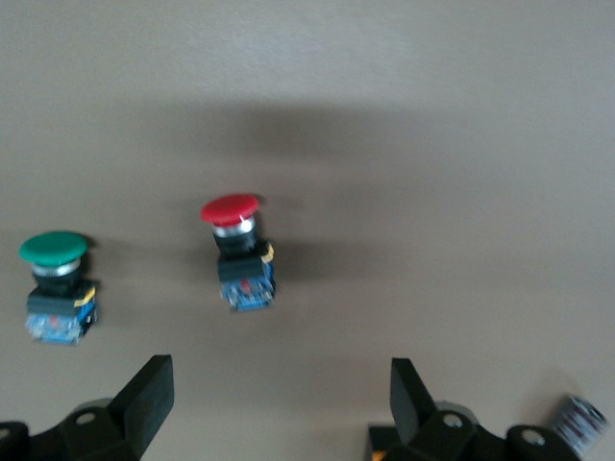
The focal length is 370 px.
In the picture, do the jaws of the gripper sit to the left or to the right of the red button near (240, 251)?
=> right
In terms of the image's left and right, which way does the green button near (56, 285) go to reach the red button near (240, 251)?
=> right
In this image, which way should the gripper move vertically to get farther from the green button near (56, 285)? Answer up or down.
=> down
